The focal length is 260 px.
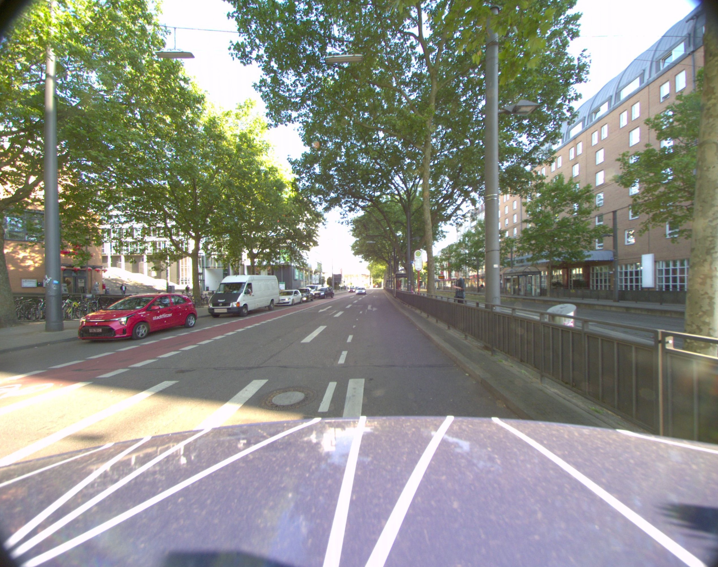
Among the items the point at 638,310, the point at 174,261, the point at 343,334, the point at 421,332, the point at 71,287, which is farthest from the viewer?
the point at 71,287

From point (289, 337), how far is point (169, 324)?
485 centimetres

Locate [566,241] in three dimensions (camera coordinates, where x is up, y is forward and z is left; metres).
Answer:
(3.98, 24.36, -19.81)

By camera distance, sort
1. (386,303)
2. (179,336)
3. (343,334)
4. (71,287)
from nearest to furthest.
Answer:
(343,334) < (179,336) < (386,303) < (71,287)

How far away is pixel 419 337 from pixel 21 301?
1887 centimetres

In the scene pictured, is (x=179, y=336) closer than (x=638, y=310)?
Yes

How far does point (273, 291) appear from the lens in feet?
62.5

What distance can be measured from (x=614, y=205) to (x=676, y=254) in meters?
9.22

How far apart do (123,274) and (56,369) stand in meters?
68.0

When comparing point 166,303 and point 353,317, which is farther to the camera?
point 353,317

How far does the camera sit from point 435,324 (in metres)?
9.42

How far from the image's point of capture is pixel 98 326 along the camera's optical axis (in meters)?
7.80

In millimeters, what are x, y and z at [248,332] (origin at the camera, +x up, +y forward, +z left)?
(-1916, 10187, 4379)

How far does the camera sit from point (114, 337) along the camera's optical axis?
7850 mm

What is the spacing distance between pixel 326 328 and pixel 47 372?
285 inches

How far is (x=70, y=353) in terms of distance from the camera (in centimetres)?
735

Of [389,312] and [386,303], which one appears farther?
[386,303]

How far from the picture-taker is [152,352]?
723cm

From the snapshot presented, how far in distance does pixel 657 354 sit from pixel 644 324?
12.4 m

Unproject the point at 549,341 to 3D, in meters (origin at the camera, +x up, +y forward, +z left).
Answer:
(-0.74, 3.19, -2.40)

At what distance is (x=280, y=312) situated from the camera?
1793 centimetres

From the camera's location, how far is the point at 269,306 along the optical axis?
18.6 metres

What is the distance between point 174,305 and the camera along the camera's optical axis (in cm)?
1029
